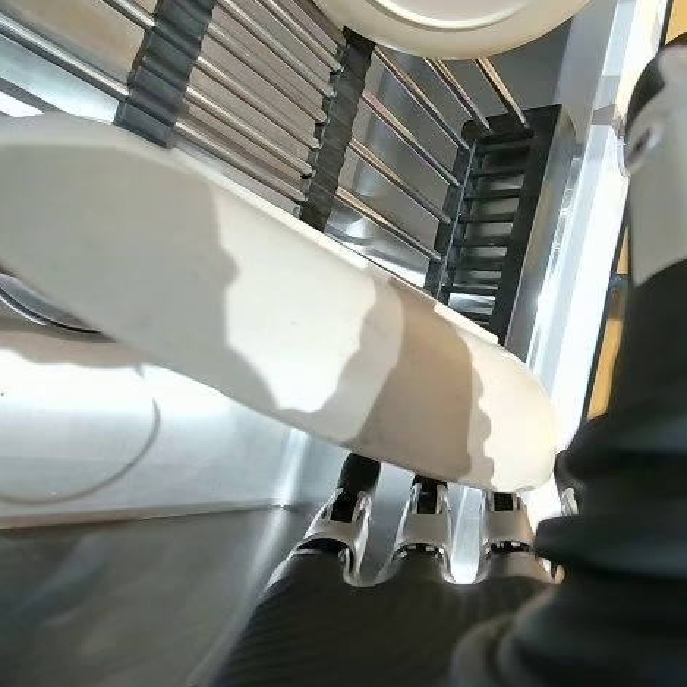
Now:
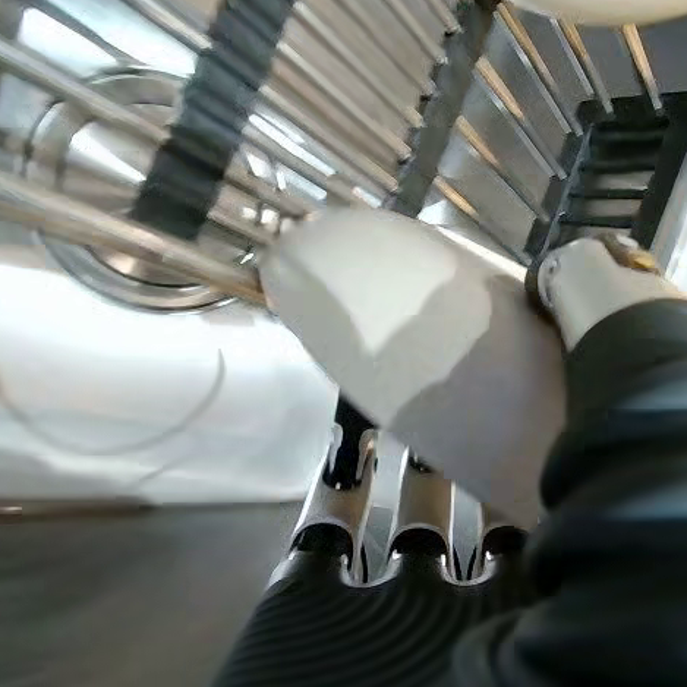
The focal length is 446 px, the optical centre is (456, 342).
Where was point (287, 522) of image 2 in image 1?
[245, 529]
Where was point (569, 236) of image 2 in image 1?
[468, 234]
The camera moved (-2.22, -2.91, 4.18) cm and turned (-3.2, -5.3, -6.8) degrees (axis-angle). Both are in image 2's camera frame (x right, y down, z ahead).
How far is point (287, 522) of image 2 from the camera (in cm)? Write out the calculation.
Same point in image 1: (245, 529)
Lens distortion: small
Corrected for the turn = (245, 529) rotated by (3.2, 5.3, 6.8) degrees = (279, 472)
Shift in y = 472 − 522 = -50 px
Pixels from centre = 472 − 342 = 130 px
Depth = (focal length × move down − pixels from centre × move ahead) / shift = (446 × (-2.91) − 130 × 4.18) / (-50) = (-1297.86 − 543.4) / (-50) = -1841.26 / (-50) = 36.8 cm
